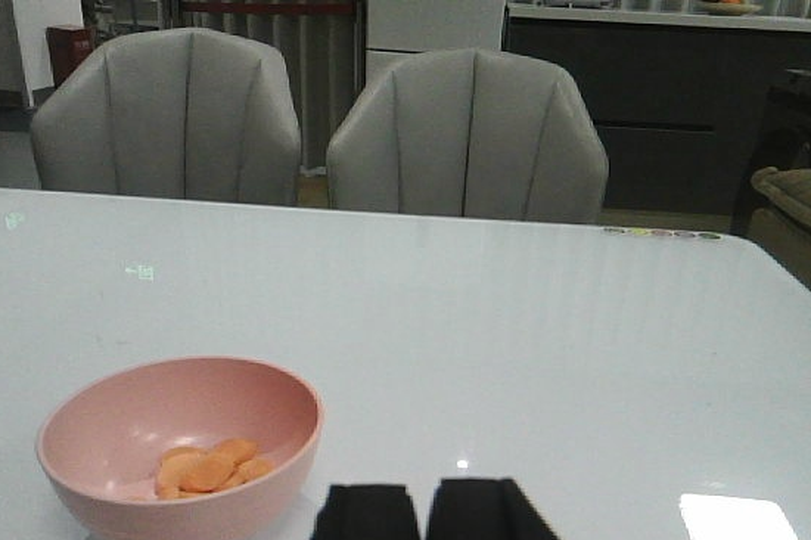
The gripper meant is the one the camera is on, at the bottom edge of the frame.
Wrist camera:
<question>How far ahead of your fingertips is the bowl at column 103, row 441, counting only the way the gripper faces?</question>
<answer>About 0.229 m.</answer>
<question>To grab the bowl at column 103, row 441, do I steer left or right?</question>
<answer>Left.</answer>
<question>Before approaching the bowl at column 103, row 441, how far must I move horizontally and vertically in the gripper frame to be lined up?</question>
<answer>0.158 m to the left, 0.109 m down.</answer>
